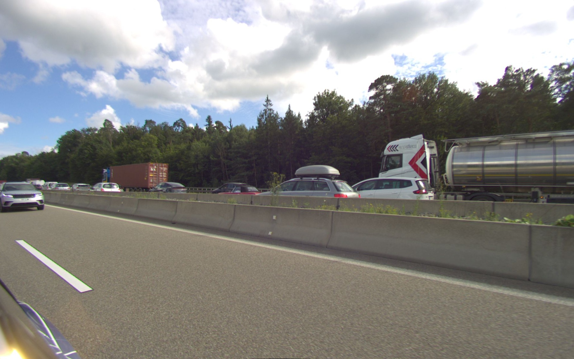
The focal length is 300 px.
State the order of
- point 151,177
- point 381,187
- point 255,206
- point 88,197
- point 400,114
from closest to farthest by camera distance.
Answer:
1. point 255,206
2. point 381,187
3. point 88,197
4. point 151,177
5. point 400,114

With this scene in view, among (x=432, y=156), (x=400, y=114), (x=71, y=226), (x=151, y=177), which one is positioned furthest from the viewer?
(x=400, y=114)

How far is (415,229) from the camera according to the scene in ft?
18.3

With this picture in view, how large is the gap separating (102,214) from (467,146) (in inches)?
717

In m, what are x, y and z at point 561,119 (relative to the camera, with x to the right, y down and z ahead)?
(34.21, -7.05, 36.56)

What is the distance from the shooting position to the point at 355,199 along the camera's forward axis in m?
7.77

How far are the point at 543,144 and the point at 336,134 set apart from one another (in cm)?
4125

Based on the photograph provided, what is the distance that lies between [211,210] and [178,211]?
86.2 inches

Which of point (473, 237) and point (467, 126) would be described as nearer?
point (473, 237)

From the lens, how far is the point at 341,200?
809 cm

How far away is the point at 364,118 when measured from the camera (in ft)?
187

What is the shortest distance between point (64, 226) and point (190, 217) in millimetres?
4809

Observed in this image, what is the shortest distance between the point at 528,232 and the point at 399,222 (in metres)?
1.92

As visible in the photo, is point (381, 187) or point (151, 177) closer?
point (381, 187)

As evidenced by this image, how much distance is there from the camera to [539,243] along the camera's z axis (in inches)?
172

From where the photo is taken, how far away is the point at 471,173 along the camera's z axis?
45.1 ft

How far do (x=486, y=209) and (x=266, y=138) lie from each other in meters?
63.0

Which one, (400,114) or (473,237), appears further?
(400,114)

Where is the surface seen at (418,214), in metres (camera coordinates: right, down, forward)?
(2.77, 0.70, 6.06)

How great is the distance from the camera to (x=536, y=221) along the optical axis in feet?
15.9

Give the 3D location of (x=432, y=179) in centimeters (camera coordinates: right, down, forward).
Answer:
(610, 4, 1213)

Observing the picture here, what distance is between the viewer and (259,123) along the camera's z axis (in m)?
68.5

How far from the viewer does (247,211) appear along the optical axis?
344 inches
